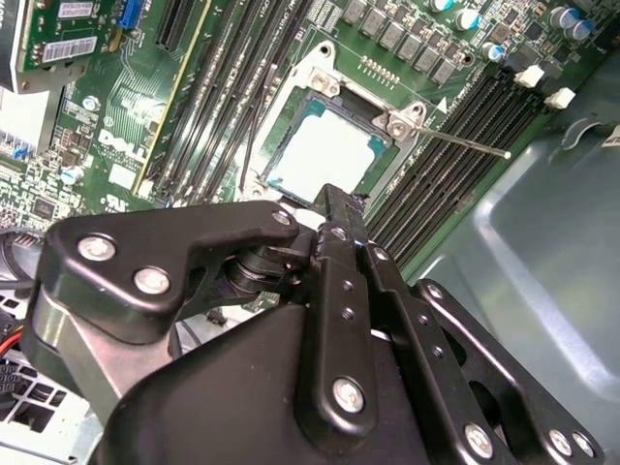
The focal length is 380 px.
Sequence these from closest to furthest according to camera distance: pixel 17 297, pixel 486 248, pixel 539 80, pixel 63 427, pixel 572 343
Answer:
1. pixel 572 343
2. pixel 539 80
3. pixel 486 248
4. pixel 63 427
5. pixel 17 297

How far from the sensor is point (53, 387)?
24.4cm

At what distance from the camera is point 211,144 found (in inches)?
8.14

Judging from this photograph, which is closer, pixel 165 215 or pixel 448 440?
pixel 448 440

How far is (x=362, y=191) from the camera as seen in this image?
0.722ft

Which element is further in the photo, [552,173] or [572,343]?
[552,173]

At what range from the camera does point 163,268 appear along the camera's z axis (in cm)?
7.1

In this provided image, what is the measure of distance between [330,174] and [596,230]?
0.122 metres

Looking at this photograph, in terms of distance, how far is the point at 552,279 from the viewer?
161 mm

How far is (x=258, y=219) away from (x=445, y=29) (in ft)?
0.462

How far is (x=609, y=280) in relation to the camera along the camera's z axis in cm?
14.0

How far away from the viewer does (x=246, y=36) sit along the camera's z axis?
18.0 centimetres

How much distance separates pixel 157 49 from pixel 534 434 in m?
0.208

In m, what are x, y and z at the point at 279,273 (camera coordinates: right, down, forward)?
(-0.008, 0.013, 0.112)

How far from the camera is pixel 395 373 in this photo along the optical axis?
0.272 ft

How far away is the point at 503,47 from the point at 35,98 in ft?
0.753

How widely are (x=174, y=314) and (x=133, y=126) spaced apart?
16.9 centimetres

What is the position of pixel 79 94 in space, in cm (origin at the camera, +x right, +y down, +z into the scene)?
(-11.9, -7.1, 19.7)

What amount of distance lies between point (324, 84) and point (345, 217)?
8.1 cm

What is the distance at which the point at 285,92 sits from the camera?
0.194 meters

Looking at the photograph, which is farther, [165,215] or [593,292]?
[593,292]

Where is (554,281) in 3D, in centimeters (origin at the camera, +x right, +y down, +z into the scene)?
(10.4, 2.2, 16.0)

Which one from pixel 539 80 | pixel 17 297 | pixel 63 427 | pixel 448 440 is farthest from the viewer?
pixel 17 297
